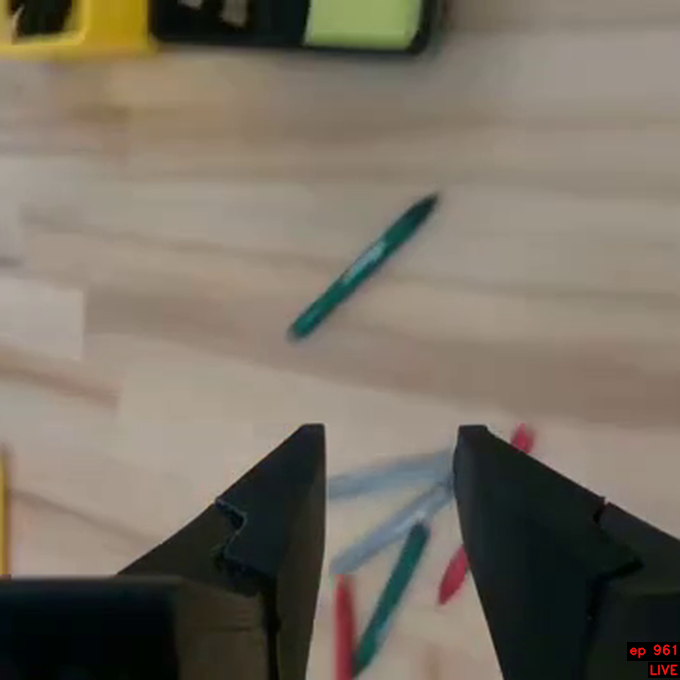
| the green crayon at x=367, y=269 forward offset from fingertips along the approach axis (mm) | 160 |
